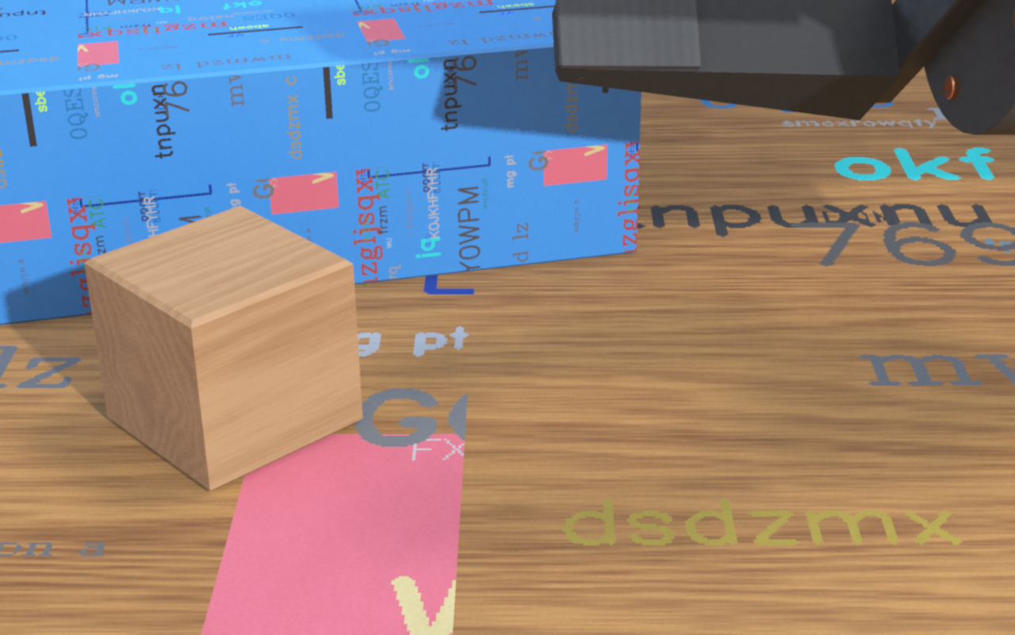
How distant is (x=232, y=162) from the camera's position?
0.389 meters

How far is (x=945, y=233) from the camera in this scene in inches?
17.17

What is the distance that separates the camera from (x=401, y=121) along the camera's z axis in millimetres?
394

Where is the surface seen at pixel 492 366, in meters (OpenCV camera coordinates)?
(-0.003, 0.011, 0.376)

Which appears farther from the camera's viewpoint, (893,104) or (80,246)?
(893,104)

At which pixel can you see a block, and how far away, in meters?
(226,343), 0.319 meters

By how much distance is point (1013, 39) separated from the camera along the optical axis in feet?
1.014

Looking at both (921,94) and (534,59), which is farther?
(921,94)

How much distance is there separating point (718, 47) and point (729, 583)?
117 mm

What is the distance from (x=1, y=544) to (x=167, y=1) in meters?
0.170

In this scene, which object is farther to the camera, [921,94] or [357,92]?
[921,94]

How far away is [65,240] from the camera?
389mm

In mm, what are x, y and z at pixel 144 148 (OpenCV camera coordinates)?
(-86, -40, 382)

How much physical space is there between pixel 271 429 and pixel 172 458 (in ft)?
0.073

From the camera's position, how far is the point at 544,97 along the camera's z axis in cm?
40.0

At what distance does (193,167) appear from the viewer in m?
0.387

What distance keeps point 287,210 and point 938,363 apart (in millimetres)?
161

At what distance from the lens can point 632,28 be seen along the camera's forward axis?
1.130 feet
